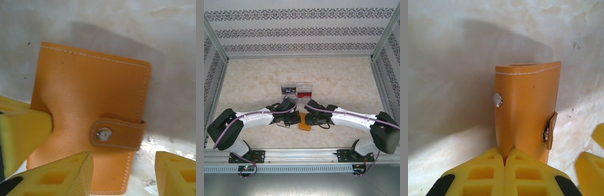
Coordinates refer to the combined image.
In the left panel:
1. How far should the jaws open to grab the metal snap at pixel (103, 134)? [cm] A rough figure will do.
1 centimetre
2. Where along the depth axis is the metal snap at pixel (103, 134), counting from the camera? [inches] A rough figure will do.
4 inches
